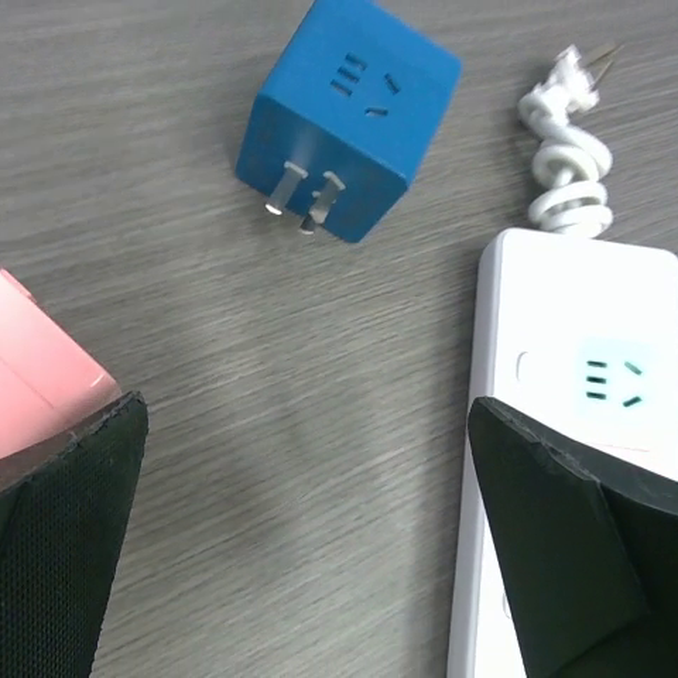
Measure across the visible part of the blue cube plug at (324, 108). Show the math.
Physical span ≈ 5.8 cm
Edge pixels: (268, 75), (419, 165)
Apparent span = √((419 - 268)² + (165 - 75)²) = 176 px
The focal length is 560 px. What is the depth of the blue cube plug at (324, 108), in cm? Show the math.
Distance from the camera = focal length × physical span / apparent span = 560 × 5.8 / 176 = 18.5 cm
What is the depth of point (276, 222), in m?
0.233
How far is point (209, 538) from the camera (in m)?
0.200
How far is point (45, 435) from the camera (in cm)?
14.0
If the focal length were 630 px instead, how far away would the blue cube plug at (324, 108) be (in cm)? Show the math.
Distance from the camera = focal length × physical span / apparent span = 630 × 5.8 / 176 = 20.8 cm
